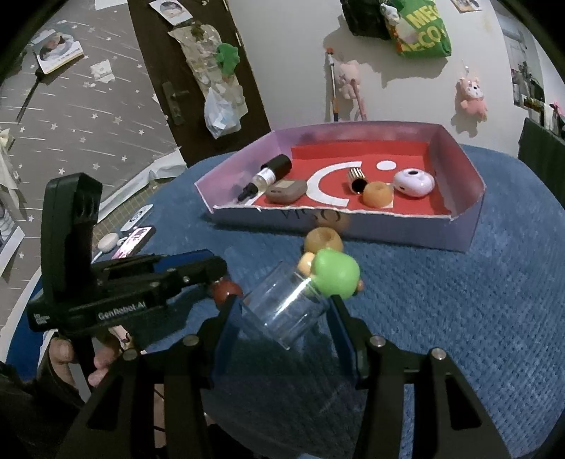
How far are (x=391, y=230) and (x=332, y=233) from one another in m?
0.05

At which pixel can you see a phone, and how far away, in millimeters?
(134,242), 331 millimeters

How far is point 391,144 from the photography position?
0.30 metres

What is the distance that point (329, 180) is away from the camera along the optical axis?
0.31m

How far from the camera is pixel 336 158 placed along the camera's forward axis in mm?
356

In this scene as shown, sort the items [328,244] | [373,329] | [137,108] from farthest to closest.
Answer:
1. [137,108]
2. [328,244]
3. [373,329]

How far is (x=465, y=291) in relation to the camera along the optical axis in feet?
0.40

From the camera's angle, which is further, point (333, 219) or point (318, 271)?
point (333, 219)

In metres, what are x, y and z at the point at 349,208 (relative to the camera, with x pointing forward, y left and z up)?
(0.241, -0.077, 0.042)

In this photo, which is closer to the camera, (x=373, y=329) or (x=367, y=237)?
(x=373, y=329)

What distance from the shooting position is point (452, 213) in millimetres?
183

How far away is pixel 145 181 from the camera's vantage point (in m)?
0.77

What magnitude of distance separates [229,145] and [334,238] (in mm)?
1235

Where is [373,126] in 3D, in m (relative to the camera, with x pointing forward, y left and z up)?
(0.297, -0.150, 0.197)

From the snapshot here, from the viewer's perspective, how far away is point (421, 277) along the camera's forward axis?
0.491 feet

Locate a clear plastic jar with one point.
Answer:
[284, 307]

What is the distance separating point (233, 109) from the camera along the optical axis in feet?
3.34

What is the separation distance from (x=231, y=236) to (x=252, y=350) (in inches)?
6.19

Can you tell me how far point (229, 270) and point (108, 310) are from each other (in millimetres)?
139

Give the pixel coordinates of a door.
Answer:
(161, 56)
